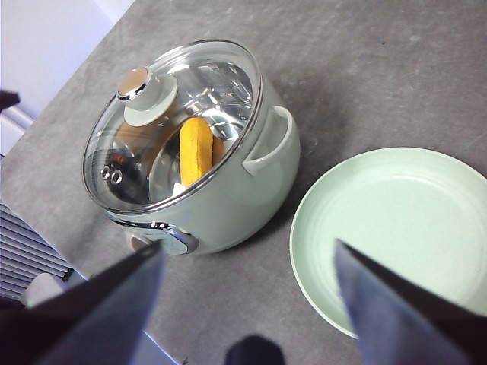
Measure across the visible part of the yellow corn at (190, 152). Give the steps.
True size ≈ 4.0 cm
Edge pixels: (179, 152), (211, 152)
Size in the image = 211 - 179 = 32 px
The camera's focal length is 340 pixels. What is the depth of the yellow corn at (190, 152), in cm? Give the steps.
Distance from the camera = focal length * true size / size in the image = 340 * 4.0 / 32 = 42.5 cm
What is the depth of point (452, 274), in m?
0.307
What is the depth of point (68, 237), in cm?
59.1
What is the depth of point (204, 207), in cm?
33.6
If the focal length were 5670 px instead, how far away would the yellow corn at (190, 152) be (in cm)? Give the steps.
Distance from the camera = focal length * true size / size in the image = 5670 * 4.0 / 32 = 708.8 cm
